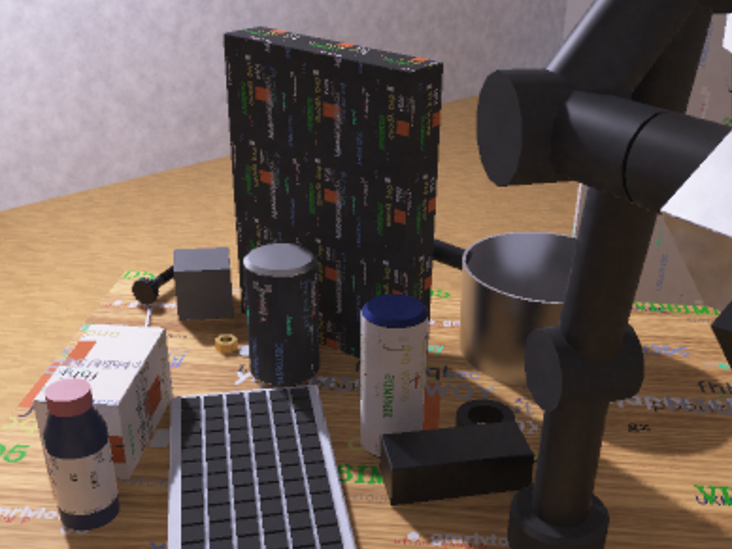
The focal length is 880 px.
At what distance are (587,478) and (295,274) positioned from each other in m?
0.32

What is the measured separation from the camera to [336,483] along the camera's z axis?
686 mm

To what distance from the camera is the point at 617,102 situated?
1.295ft

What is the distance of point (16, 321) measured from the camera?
2.70 meters

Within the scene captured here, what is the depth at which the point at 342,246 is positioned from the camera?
0.85 m

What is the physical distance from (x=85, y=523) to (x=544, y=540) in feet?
1.10

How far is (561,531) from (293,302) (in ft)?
1.05

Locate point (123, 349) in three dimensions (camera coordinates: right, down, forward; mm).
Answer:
(-202, 64, 757)

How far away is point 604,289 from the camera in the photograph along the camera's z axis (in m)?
0.52

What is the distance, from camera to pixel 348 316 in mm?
874

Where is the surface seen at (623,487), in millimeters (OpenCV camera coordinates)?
(212, 175, 703)

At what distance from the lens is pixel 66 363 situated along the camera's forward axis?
2.419ft

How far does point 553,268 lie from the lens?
0.96 metres

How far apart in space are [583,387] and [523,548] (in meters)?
0.14
